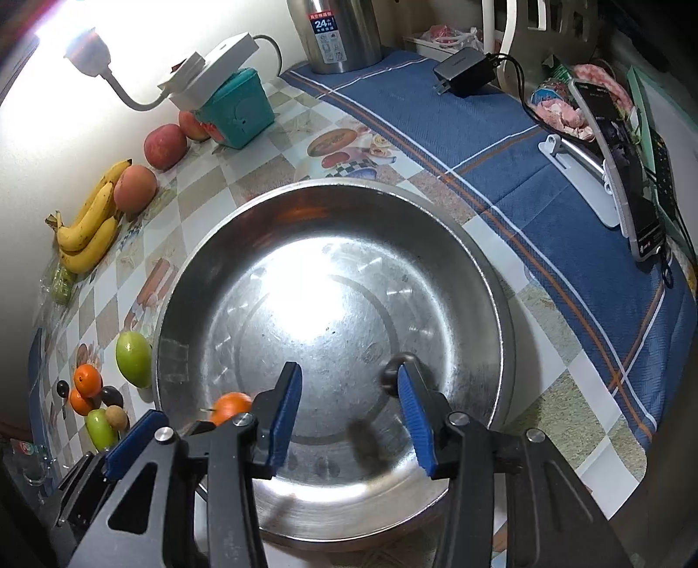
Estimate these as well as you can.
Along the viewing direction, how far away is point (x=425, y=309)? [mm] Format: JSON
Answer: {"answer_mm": 161}
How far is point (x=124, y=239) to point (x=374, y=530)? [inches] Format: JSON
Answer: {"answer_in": 17}
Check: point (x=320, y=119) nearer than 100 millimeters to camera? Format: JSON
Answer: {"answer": false}
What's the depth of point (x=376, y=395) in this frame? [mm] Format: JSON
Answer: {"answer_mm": 152}
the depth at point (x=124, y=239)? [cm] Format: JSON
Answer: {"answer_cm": 28}
